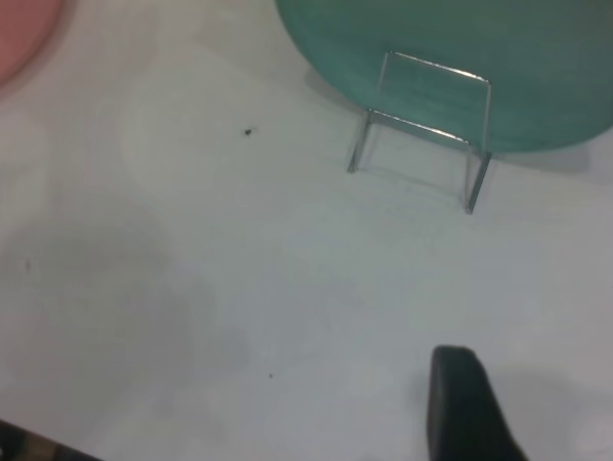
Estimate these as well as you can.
The spot at pixel (478, 245) sits 16in from the camera.
The spot at pixel (200, 183) sits 18in from the camera.
The spot at pixel (90, 25) sits 19in from the camera.
The spot at pixel (138, 115) sits 18in from the camera.
The spot at pixel (53, 153) sits 18in from the camera.
The spot at pixel (162, 44) sits 19in from the camera.
